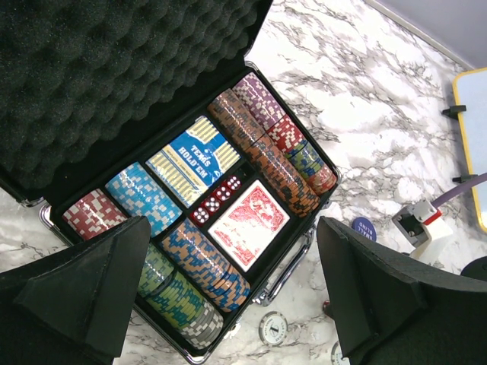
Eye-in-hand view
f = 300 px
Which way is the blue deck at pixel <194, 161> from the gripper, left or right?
left
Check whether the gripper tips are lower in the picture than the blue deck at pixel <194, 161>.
yes
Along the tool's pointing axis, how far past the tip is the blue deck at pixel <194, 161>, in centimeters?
15.0 cm
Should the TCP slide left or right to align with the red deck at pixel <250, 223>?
right
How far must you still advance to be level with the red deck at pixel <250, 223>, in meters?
0.108 m
